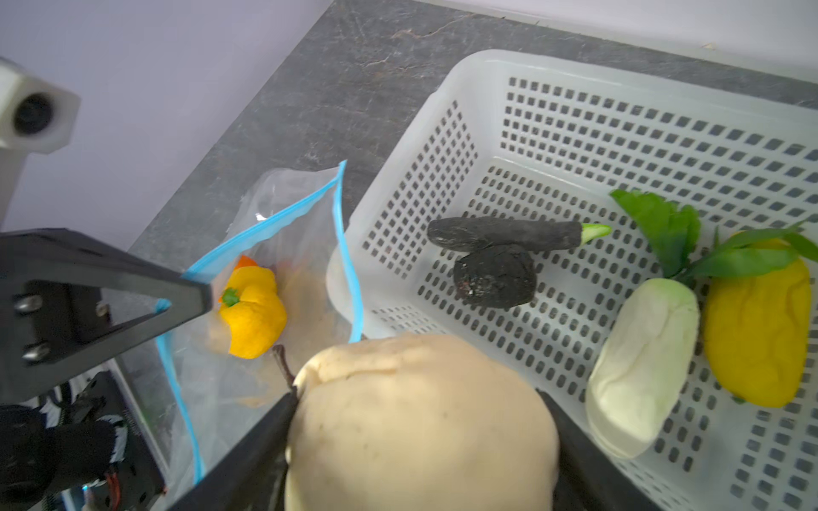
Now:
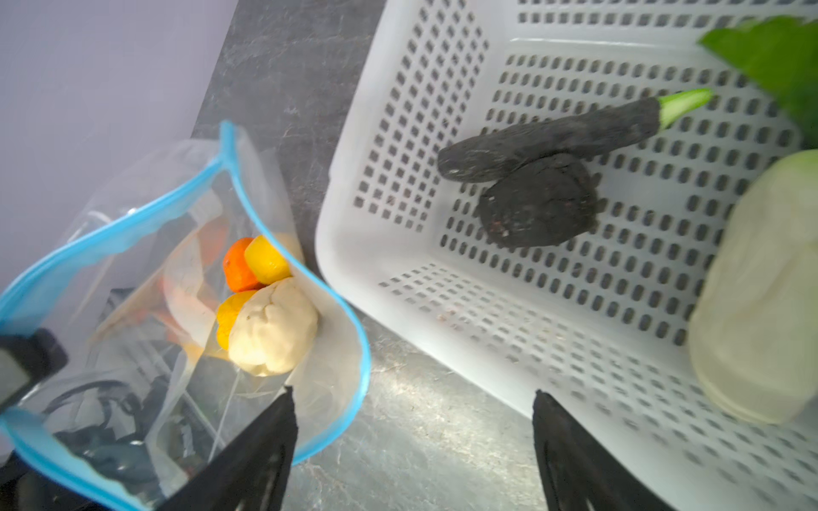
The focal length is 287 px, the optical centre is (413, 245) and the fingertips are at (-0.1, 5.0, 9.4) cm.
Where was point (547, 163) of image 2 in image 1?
[505, 249]
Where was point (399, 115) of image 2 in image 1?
[408, 190]
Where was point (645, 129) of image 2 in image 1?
[571, 241]
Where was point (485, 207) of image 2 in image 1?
[458, 270]
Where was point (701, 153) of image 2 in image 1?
[607, 265]
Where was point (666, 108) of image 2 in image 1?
[585, 231]
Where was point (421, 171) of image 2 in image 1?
[414, 233]
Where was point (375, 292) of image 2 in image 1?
[367, 316]
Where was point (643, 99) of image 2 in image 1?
[574, 221]
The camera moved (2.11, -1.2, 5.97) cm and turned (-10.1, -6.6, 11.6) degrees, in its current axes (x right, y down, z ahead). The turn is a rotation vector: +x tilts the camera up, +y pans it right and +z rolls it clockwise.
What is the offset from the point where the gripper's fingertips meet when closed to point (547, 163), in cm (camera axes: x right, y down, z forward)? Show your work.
Same point in image 1: (505, 249)
Lens distortion: small, but non-square pixels can throw off triangulation
Depth by eye: about 18.1 cm
Right of the camera: about 8.4 cm
Down from the camera: about -4.8 cm
From the fingertips = (right, down, depth) - fingertips = (8.4, -4.8, 18.1) - (-0.1, 5.0, 9.4) = (8.5, -9.8, 8.7) cm
Is that point where the fingertips would close? no
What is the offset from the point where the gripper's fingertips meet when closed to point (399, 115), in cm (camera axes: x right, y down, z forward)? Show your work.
Same point in image 1: (408, 190)
Lens distortion: small
Without the rotation = (408, 190) rotated by (10.1, 6.6, -11.6) degrees = (425, 134)
Disparity in x = 425 - 399 = 26 px
Pixels from centre = 425 - 413 = 12 px
Depth = (focal length * move right - pixels from centre * move ahead) / disparity = (287 * 2.11 - 12 * 5.97) / 26 = (605.57 - 71.64) / 26 = 533.93 / 26 = 20.5 cm
Right of the camera: about -1.0 cm
Down from the camera: about -8.7 cm
From the fingertips = (right, down, depth) - fingertips = (-1.0, -8.7, 20.5) - (-0.1, 5.0, 9.4) = (-0.9, -13.7, 11.1) cm
Is that point where the fingertips would close? no
